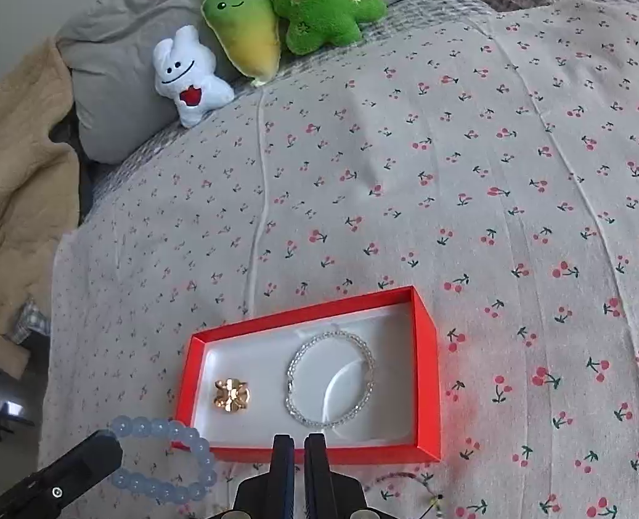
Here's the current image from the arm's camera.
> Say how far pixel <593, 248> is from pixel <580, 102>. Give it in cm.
16.8 cm
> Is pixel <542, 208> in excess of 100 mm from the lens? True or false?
true
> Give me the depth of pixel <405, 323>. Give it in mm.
216 mm
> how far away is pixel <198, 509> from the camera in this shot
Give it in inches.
9.8 in
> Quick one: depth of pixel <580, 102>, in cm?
27.5 cm
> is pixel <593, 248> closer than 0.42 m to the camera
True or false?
true
